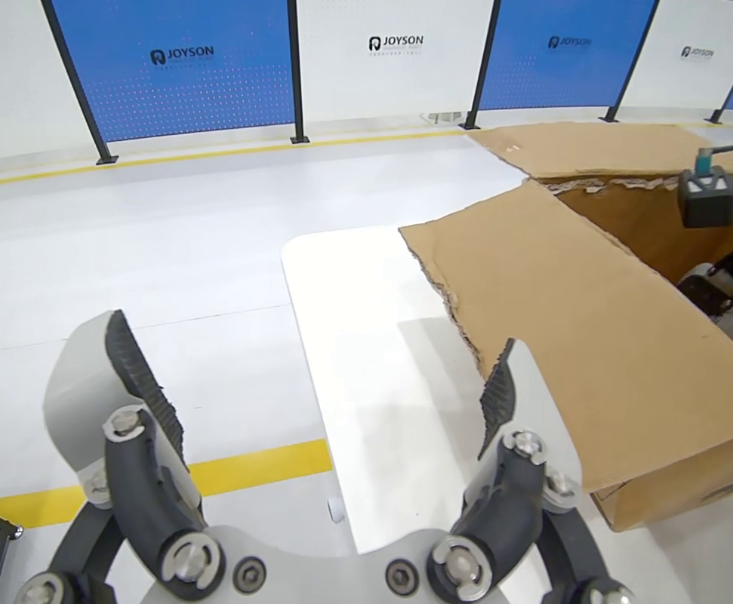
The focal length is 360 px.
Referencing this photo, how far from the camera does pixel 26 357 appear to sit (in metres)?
1.110

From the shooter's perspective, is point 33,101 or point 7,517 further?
point 33,101

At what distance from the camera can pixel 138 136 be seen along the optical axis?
2.410 m

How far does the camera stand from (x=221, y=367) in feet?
3.833

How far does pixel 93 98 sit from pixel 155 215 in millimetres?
1107

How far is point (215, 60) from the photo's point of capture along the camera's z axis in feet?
7.573

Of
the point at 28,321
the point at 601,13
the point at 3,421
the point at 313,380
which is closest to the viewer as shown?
the point at 313,380

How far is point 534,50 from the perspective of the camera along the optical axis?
292.7 cm

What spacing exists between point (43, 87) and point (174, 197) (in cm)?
118.4

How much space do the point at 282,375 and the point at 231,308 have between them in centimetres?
39.6

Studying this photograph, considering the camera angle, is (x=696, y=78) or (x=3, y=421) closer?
(x=3, y=421)

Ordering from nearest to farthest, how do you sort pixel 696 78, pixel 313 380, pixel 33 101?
pixel 313 380 → pixel 33 101 → pixel 696 78

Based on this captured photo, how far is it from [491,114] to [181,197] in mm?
2563

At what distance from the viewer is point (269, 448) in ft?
3.212

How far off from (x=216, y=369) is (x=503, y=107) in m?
3.140

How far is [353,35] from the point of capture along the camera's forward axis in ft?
8.161

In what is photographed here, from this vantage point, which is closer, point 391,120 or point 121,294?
point 121,294

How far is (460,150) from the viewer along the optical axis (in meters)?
2.806

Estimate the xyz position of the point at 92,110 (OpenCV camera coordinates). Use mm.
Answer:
(-1817, -1295, 2207)

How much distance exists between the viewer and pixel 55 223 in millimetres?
1759

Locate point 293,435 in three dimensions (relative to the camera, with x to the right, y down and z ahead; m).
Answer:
(-0.212, 0.390, 1.017)

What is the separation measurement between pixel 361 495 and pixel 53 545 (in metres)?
0.982

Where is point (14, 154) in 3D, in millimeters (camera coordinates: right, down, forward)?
(-2424, -1042, 2176)
